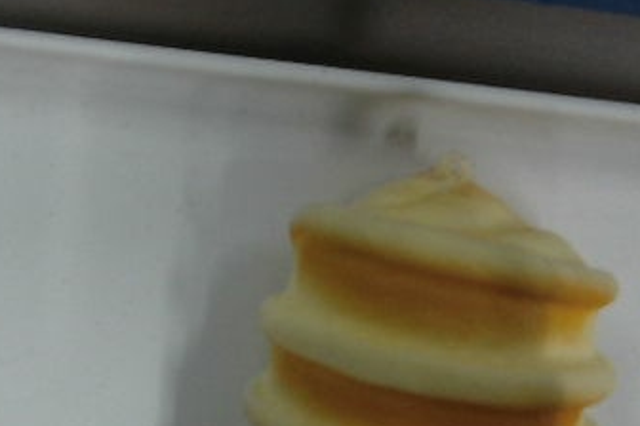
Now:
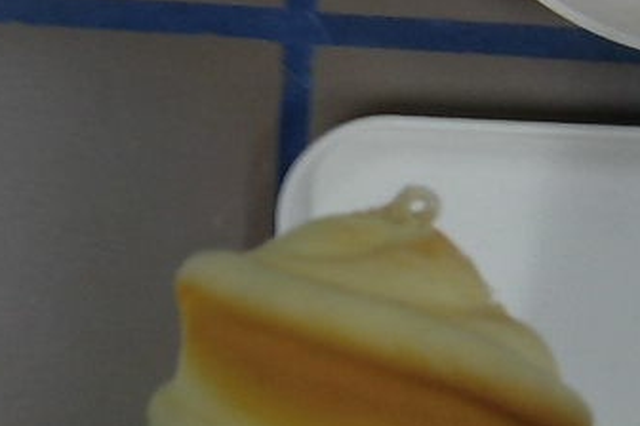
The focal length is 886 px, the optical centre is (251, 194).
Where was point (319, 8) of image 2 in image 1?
out of view
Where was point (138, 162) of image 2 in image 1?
out of view
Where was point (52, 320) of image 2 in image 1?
out of view
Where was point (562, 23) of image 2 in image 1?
out of view
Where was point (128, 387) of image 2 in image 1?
out of view
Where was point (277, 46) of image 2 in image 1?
out of view
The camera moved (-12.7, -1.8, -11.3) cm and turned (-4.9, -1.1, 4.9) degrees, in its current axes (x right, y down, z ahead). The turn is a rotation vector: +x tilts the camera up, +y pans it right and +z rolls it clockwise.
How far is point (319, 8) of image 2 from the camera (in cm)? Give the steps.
In image 1: out of view, so can't triangulate
Depth by eye ≈ 27.8 cm
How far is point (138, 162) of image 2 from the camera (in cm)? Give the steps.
In image 1: out of view, so can't triangulate
Depth by eye ≈ 29.5 cm
